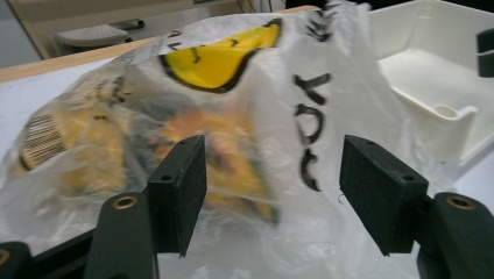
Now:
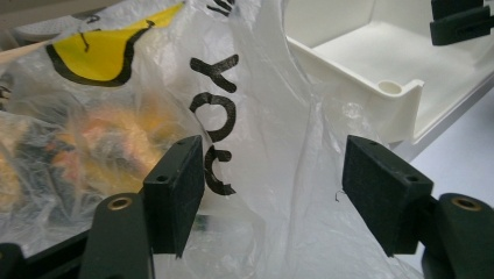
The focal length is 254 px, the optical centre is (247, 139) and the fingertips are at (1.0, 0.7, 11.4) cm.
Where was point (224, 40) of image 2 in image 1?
[318, 60]
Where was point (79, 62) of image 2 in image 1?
[188, 71]
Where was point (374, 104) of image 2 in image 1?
[428, 125]
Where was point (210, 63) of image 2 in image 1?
[305, 79]
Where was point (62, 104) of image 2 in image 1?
[174, 105]
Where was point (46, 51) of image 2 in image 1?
[158, 60]
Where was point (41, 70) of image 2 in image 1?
[157, 75]
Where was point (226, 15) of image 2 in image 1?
[321, 41]
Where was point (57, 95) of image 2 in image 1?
[174, 98]
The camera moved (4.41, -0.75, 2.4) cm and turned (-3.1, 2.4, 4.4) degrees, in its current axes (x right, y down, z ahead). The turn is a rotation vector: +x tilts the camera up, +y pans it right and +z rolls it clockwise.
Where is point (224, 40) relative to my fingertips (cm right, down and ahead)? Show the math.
Same point in image 1: (318, 60)
Lens distortion: small
With the camera's turn undone = (318, 60) rotated by (3.1, -2.4, -4.4) degrees = (301, 41)
Disparity in x = 301 - 224 = 77 px
Pixels from centre = 301 - 247 = 54 px
Depth = (focal length · move right - pixels from centre · move ahead) / disparity = (254 · 4.41 - 54 · 2.4) / 77 = (1120.14 - 129.6) / 77 = 990.54 / 77 = 12.9 cm
Right of the camera = (x - centre x) · depth / focal length = (224 - 247) · 12.9 / 254 = -1.2 cm
Down from the camera = (y - centre y) · depth / focal length = (40 - 139) · 12.9 / 254 = -5.0 cm
From the fingertips = (right, down, depth) - fingertips = (-1.2, -5.0, 12.9) - (1.0, 0.7, 11.4) = (-2.2, -5.7, 1.5) cm
Between the fingers? no
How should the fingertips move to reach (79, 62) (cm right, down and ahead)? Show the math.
Same point in image 1: (188, 71)
Lens distortion: small
With the camera's turn undone = (188, 71) rotated by (3.1, -2.4, -4.4) degrees = (170, 61)
Disparity in x = 170 - 79 = 91 px
Pixels from centre = 170 - 247 = -77 px
Depth = (focal length · move right - pixels from centre · move ahead) / disparity = (254 · 4.41 - (-77) · 2.4) / 91 = (1120.14 - (-184.8)) / 91 = 1304.94 / 91 = 14.3 cm
Right of the camera = (x - centre x) · depth / focal length = (79 - 247) · 14.3 / 254 = -9.5 cm
Down from the camera = (y - centre y) · depth / focal length = (62 - 139) · 14.3 / 254 = -4.3 cm
From the fingertips = (right, down, depth) - fingertips = (-9.5, -4.3, 14.3) - (1.0, 0.7, 11.4) = (-10.5, -5.0, 2.9) cm
Between the fingers? no
